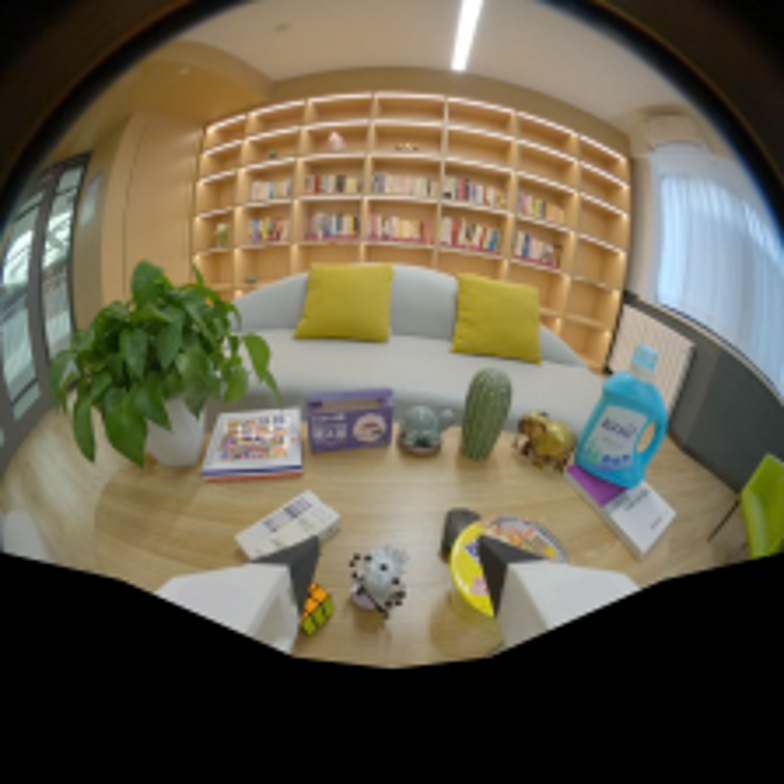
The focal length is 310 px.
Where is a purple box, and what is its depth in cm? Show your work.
Location: (351, 421)
Opposite edges: (310, 424), (390, 416)
Apparent span = sqrt((390 - 310)**2 + (424 - 416)**2) = 80 px
Actual span ~ 14.8 cm
Depth = focal length * actual span / apparent span = 310 * 14.8 / 80 = 57.4 cm
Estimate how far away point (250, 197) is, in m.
2.135
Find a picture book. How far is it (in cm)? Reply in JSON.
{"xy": [253, 442], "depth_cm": 53.4}
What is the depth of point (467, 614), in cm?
25.7
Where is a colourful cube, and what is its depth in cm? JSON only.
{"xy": [316, 610], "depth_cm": 25.7}
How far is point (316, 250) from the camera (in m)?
2.447
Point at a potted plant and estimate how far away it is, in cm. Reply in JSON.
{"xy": [159, 376], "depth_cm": 33.8}
